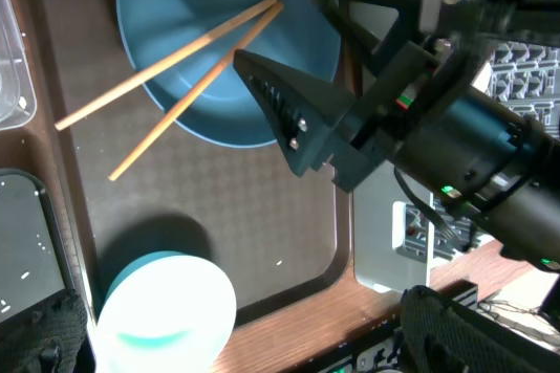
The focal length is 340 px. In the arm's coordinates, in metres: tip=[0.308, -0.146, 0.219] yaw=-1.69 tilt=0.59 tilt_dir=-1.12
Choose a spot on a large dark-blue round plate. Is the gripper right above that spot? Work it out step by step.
Large dark-blue round plate: pixel (165, 21)
Spot straight below the gripper: (109, 187)
Error right in the picture ≈ 0.050 m
Error up in the picture ≈ 0.141 m
Picture right, in the arm's axes = (cos(yaw), sin(yaw)) = (cos(-1.69), sin(-1.69)) = (-0.119, -0.993)
Picture up, in the arm's axes = (-sin(yaw), cos(yaw)) = (0.993, -0.119)
Move = error right · picture right + error up · picture up = 0.050 · (-0.119, -0.993) + 0.141 · (0.993, -0.119) = (0.134, -0.066) m
Target = tip + move = (0.308, -0.146) + (0.134, -0.066) = (0.442, -0.212) m
Distance to move = √(0.134² + (-0.066)²) = 0.149 m
Lined up (within 0.02 m)? 0.149 ≥ 0.02, so no
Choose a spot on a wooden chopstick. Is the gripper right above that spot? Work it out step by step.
Wooden chopstick: pixel (144, 75)
Spot straight below the gripper: (109, 187)
Error right in the picture ≈ 0.022 m
Error up in the picture ≈ 0.089 m
Picture right, in the arm's axes = (cos(yaw), sin(yaw)) = (cos(-1.69), sin(-1.69)) = (-0.119, -0.993)
Picture up, in the arm's axes = (-sin(yaw), cos(yaw)) = (0.993, -0.119)
Move = error right · picture right + error up · picture up = 0.022 · (-0.119, -0.993) + 0.089 · (0.993, -0.119) = (0.086, -0.032) m
Target = tip + move = (0.308, -0.146) + (0.086, -0.032) = (0.394, -0.178) m
Distance to move = √(0.086² + (-0.032)²) = 0.092 m
Lined up (within 0.02 m)? 0.092 ≥ 0.02, so no
